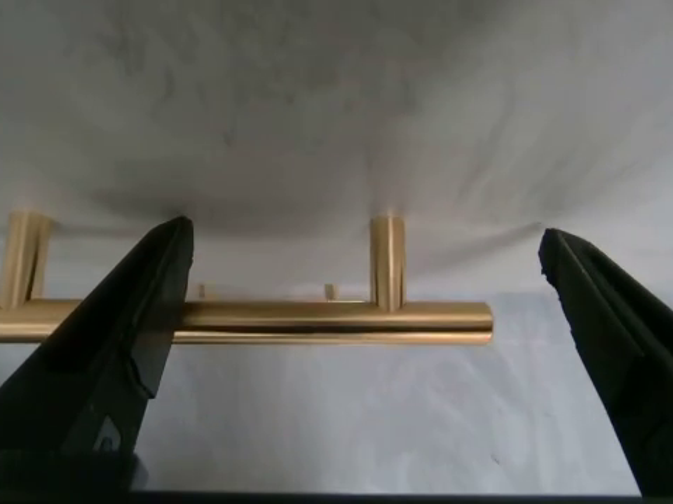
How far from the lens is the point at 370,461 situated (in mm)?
510

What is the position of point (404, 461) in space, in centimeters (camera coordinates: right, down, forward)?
(7.6, 23.4, 51.1)

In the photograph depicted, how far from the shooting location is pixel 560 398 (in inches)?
20.89

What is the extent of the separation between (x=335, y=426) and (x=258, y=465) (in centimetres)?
9.4

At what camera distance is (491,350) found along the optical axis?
53.6cm

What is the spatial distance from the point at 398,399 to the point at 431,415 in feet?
0.133

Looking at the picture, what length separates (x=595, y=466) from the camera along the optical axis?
1.701ft

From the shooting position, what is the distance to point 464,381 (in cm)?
53.0

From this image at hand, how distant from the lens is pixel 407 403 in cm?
52.3

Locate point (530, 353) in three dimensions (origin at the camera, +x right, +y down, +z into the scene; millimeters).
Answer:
(228, 120, 538)

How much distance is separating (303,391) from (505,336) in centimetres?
24.4

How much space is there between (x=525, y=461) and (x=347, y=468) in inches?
7.95

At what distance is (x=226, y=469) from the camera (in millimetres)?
501

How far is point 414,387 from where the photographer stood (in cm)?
52.6

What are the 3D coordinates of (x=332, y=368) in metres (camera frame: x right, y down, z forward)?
(-0.004, 0.134, 0.525)

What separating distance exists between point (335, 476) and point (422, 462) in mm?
98

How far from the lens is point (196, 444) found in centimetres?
50.3

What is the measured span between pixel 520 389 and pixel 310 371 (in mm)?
245
